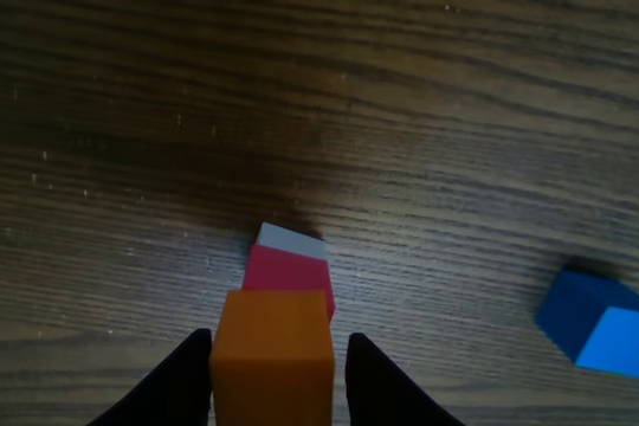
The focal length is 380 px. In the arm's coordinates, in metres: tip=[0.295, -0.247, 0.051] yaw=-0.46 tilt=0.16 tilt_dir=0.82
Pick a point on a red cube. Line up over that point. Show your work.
Red cube: at (288, 272)
Going straight down, the gripper lands at: (275, 356)
Error right in the picture ≈ 0.003 m
Error up in the picture ≈ 0.009 m
Picture right, in the arm's axes = (cos(yaw), sin(yaw)) = (cos(-0.46), sin(-0.46)) = (0.896, -0.444)
Picture up, in the arm's axes = (-sin(yaw), cos(yaw)) = (0.444, 0.896)
Move = error right × picture right + error up × picture up = 0.003 × (0.896, -0.444) + 0.009 × (0.444, 0.896) = (0.007, 0.007) m
Goal = tip + move = (0.295, -0.247) + (0.007, 0.007) = (0.302, -0.240) m
Distance to move = √(0.007² + 0.007²) = 0.010 m
Already lined up (within 0.02 m)? 0.010 < 0.02, so yes
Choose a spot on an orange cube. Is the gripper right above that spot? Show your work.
Orange cube: at (271, 361)
Going straight down, the gripper lands at: (275, 356)
Error right in the picture ≈ -0.001 m
Error up in the picture ≈ 0.012 m
Picture right, in the arm's axes = (cos(yaw), sin(yaw)) = (cos(-0.46), sin(-0.46)) = (0.896, -0.444)
Picture up, in the arm's axes = (-sin(yaw), cos(yaw)) = (0.444, 0.896)
Move = error right × picture right + error up × picture up = -0.001 × (0.896, -0.444) + 0.012 × (0.444, 0.896) = (0.004, 0.011) m
Goal = tip + move = (0.295, -0.247) + (0.004, 0.011) = (0.299, -0.236) m
Distance to move = √(0.004² + 0.011²) = 0.012 m
Lined up (within 0.02 m)? 0.012 < 0.02, so yes
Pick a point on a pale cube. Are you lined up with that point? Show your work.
Pale cube: at (292, 240)
Going straight down, the gripper lands at: (275, 356)
Error right in the picture ≈ 0.005 m
Error up in the picture ≈ 0.010 m
Picture right, in the arm's axes = (cos(yaw), sin(yaw)) = (cos(-0.46), sin(-0.46)) = (0.896, -0.444)
Picture up, in the arm's axes = (-sin(yaw), cos(yaw)) = (0.444, 0.896)
Move = error right × picture right + error up × picture up = 0.005 × (0.896, -0.444) + 0.010 × (0.444, 0.896) = (0.009, 0.007) m
Goal = tip + move = (0.295, -0.247) + (0.009, 0.007) = (0.304, -0.240) m
Distance to move = √(0.009² + 0.007²) = 0.011 m
Lined up (within 0.02 m)? 0.011 < 0.02, so yes
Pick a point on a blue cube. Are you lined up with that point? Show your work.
Blue cube: at (600, 322)
Going straight down, the gripper lands at: (275, 356)
Error right in the picture ≈ 0.112 m
Error up in the picture ≈ -0.014 m, after correcting for the viewing angle (in raw pixels, the point is above the landing spot)
Picture right, in the arm's axes = (cos(yaw), sin(yaw)) = (cos(-0.46), sin(-0.46)) = (0.896, -0.444)
Picture up, in the arm's axes = (-sin(yaw), cos(yaw)) = (0.444, 0.896)
Move = error right × picture right + error up × picture up = 0.112 × (0.896, -0.444) + (-0.014) × (0.444, 0.896) = (0.094, -0.062) m
Goal = tip + move = (0.295, -0.247) + (0.094, -0.062) = (0.389, -0.309) m
Distance to move = √(0.094² + (-0.062)²) = 0.113 m
Lined up (within 0.02 m)? 0.113 ≥ 0.02, so no
